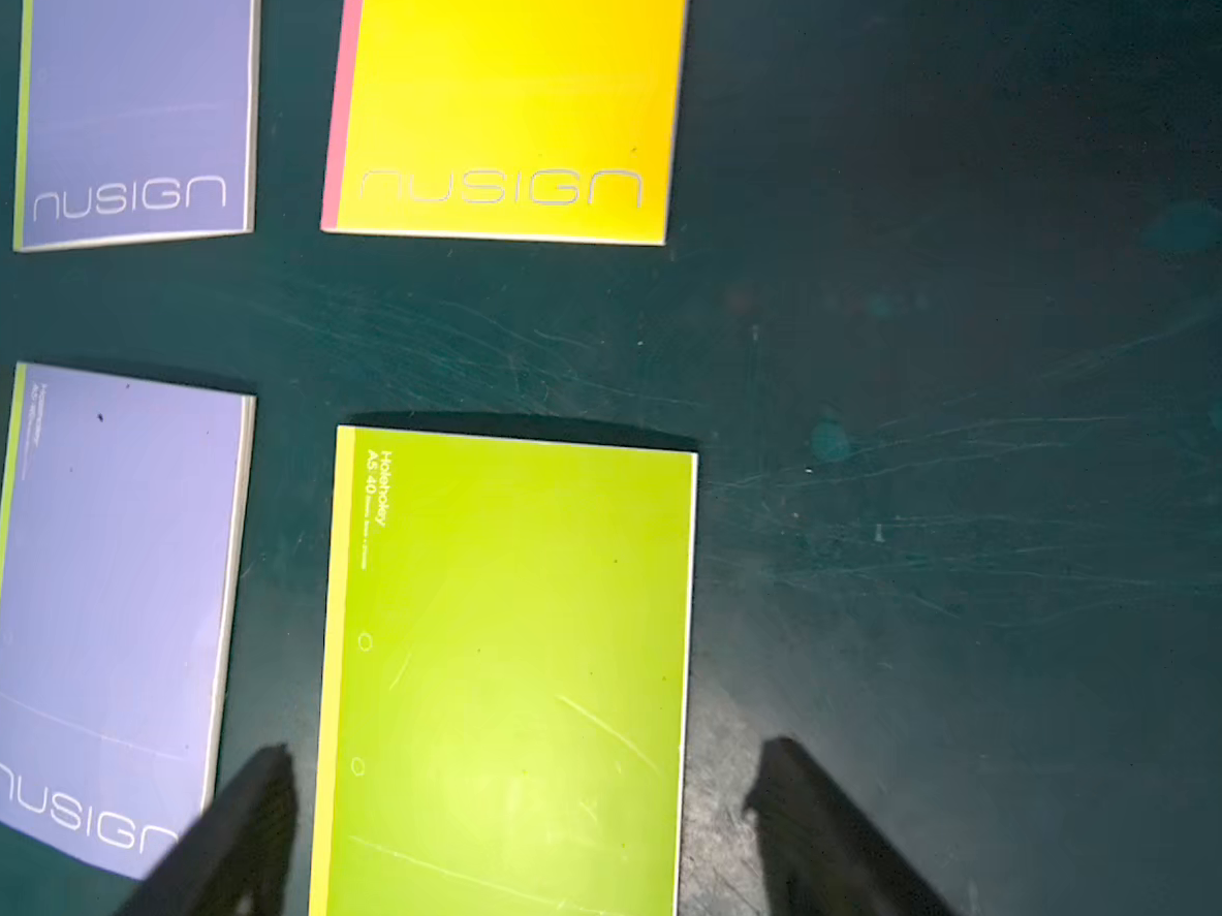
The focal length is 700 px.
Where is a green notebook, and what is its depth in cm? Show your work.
Position in the image: (509, 733)
Endpoints: (321, 731), (683, 751)
Apparent size = √((683 - 321)² + (751 - 731)²) = 363 px
Actual size ≈ 15.1 cm
Depth = focal length × actual size / apparent size = 700 × 15.1 / 363 = 29.1 cm
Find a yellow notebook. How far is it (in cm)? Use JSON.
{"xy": [521, 13], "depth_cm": 28.0}
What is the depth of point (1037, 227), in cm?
22.3
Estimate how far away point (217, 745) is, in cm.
31.7
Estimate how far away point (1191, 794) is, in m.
0.205
